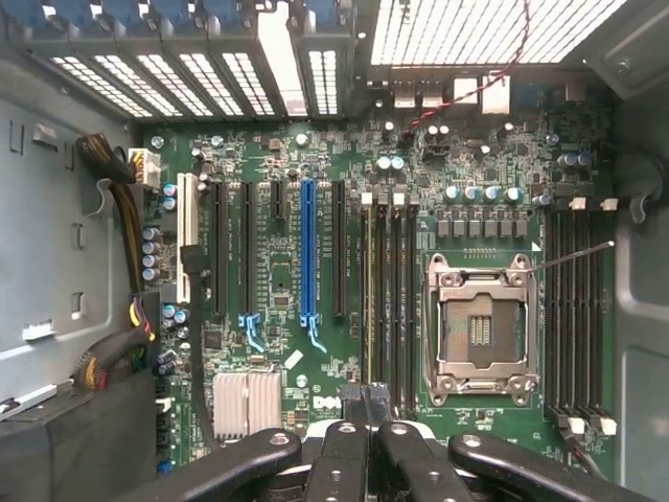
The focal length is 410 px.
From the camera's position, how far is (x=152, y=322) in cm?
27.0

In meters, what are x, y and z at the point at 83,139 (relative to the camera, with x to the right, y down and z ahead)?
(-0.135, -0.063, 0.219)

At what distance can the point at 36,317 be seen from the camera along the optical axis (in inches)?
7.75

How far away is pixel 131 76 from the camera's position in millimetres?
213

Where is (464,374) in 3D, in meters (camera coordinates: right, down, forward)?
(0.088, 0.080, 0.276)

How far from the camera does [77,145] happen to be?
0.218 meters

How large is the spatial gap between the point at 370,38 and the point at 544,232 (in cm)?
17.2

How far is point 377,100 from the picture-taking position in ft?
0.894

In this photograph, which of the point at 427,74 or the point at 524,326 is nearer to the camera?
the point at 427,74

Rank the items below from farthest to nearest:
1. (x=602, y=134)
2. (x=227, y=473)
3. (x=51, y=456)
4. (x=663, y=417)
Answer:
(x=602, y=134) > (x=663, y=417) > (x=51, y=456) > (x=227, y=473)

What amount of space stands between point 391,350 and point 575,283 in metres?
0.134

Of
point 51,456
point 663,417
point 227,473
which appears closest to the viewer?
point 227,473

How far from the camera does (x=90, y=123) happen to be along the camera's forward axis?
0.239 meters

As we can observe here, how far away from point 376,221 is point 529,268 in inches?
4.23

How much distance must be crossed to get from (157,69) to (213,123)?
0.082 meters

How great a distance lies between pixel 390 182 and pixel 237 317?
141 mm

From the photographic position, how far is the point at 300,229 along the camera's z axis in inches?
11.21

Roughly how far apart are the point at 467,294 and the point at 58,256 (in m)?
0.244

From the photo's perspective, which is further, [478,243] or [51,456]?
[478,243]

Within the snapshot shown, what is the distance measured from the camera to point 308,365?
28.4 centimetres

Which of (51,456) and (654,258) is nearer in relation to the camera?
(51,456)

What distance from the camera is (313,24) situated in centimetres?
17.4

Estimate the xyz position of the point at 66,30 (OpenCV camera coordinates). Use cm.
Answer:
(-11.6, -9.8, 17.7)
